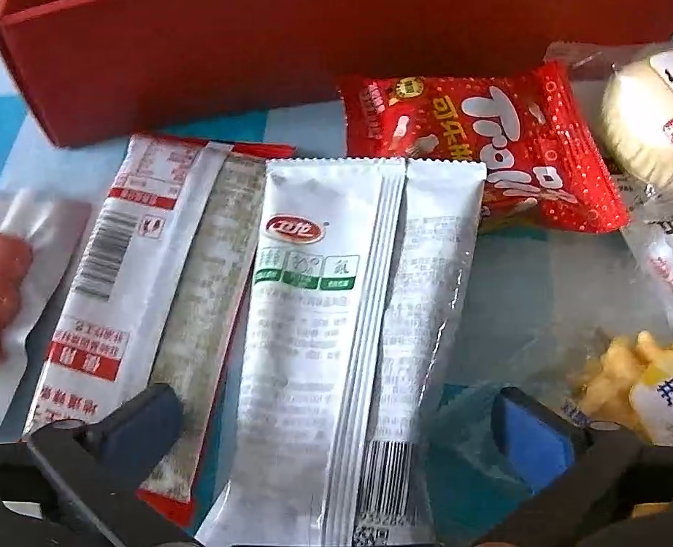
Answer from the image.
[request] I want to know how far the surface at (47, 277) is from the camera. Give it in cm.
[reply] 17.1 centimetres
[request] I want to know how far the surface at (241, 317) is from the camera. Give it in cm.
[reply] 17.3 centimetres
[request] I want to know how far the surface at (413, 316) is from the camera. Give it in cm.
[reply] 15.5 centimetres
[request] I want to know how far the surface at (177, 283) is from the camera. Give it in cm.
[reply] 17.6 centimetres
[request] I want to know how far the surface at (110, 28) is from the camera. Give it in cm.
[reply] 15.2 centimetres
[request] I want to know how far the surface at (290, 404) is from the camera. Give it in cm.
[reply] 15.3 centimetres
